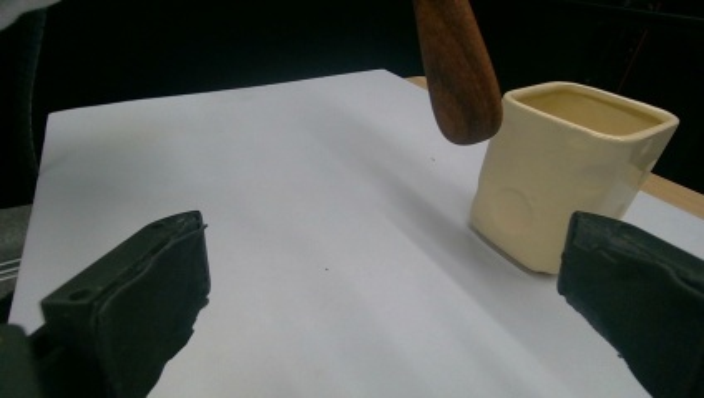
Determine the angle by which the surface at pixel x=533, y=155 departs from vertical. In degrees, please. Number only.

1

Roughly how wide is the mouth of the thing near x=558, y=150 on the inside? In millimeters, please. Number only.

81

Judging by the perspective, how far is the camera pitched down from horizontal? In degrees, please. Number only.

36

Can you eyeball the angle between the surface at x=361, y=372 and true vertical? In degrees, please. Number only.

90

